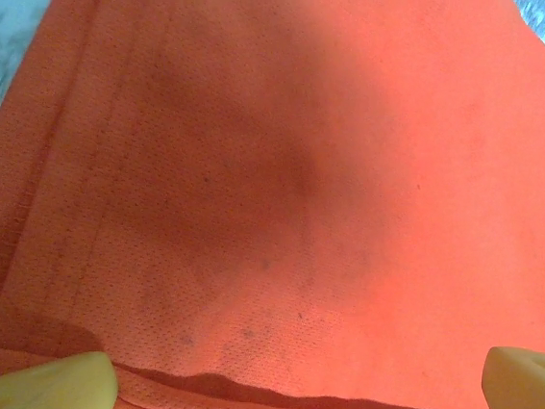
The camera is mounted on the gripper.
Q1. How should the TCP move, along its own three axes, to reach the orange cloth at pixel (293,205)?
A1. 0.1 centimeters left; 2.5 centimeters up; 4.6 centimeters forward.

